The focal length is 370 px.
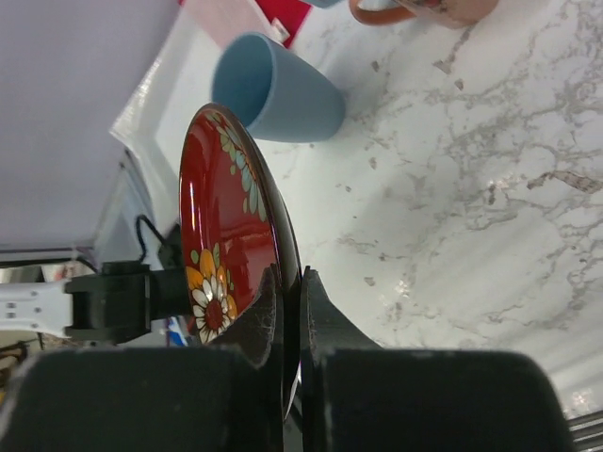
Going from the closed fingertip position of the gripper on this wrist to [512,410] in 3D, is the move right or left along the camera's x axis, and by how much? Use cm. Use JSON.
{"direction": "right", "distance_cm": 2.0}

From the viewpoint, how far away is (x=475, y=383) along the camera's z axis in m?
0.032

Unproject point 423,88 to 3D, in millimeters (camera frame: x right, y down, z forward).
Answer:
(99, -110, 293)

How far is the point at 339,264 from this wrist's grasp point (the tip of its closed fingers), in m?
0.203

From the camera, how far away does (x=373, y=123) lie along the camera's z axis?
32.3 centimetres

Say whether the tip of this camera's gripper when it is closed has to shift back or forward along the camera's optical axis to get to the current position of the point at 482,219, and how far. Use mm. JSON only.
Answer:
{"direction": "forward", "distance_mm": 115}

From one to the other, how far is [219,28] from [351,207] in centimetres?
30.5

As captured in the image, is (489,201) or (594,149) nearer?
(594,149)

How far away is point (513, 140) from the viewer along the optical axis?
25.1 cm

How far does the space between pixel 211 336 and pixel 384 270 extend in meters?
0.157

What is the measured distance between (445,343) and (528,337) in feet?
0.189

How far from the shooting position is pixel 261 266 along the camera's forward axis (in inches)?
6.68

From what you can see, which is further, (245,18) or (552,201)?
(245,18)

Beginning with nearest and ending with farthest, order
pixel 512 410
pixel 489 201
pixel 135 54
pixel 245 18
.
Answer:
pixel 512 410
pixel 489 201
pixel 245 18
pixel 135 54

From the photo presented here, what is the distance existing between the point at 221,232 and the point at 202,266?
3.9 cm

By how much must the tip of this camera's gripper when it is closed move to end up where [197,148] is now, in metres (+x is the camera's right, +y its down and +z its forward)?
(-0.054, -0.064, 0.052)

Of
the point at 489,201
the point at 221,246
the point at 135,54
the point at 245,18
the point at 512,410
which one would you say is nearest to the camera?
the point at 512,410

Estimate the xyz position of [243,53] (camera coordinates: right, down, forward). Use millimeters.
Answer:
(-46, -141, 298)

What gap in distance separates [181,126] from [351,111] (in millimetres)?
295

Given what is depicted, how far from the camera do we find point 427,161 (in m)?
0.291

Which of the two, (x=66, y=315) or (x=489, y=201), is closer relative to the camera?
(x=489, y=201)

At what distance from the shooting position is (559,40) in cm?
23.3

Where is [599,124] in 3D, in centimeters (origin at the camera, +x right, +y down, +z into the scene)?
(18.1, -6.2, 22.0)

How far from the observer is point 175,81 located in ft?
1.775

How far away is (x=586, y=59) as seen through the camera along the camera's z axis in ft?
0.736

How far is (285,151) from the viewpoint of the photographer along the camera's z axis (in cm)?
39.5

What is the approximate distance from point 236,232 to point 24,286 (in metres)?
0.328
